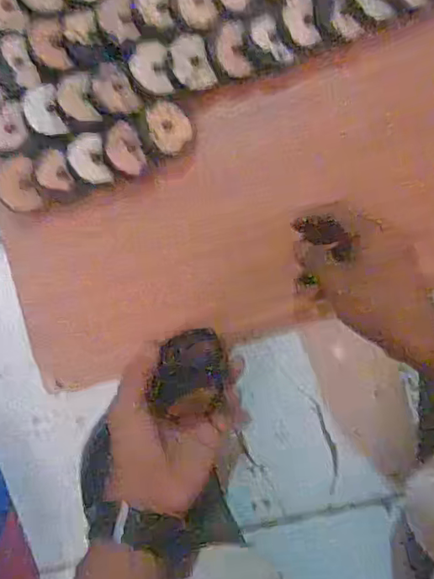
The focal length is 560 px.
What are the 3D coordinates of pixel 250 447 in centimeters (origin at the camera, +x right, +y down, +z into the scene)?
(3.0, 14.3, 51.6)

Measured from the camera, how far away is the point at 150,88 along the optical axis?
0.484 meters

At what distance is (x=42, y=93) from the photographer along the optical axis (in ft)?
1.594

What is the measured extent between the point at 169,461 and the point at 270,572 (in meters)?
0.132

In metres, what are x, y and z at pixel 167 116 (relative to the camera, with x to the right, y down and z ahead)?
(-0.043, -0.151, 0.486)

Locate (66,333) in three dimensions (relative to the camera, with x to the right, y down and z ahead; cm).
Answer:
(-13.8, 4.0, 51.5)

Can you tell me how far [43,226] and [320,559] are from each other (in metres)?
0.384

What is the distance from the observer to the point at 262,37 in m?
0.484

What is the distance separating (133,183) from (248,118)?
0.117 meters

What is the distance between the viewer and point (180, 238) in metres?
0.504

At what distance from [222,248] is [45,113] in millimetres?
194

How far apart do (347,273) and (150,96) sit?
0.228 m

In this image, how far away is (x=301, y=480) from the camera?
0.516 m

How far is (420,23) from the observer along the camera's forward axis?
1.594 ft

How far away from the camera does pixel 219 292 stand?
51.2 cm

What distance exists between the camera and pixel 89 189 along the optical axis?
19.35 inches

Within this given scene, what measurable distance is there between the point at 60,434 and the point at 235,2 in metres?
0.413

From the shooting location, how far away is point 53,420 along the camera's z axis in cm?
51.7
